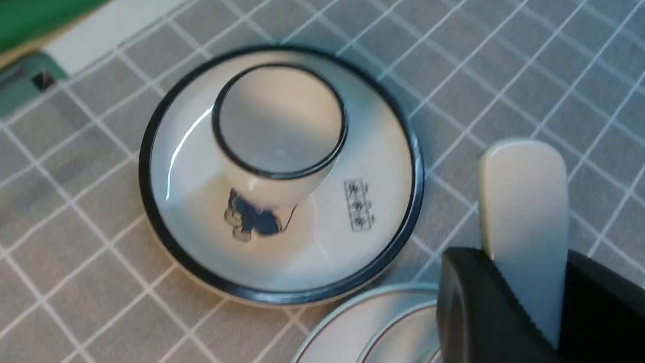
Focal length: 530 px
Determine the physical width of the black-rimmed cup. 7.4 cm.
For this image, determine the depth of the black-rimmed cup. 31.2 cm.
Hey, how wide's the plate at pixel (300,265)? 18.8 cm.
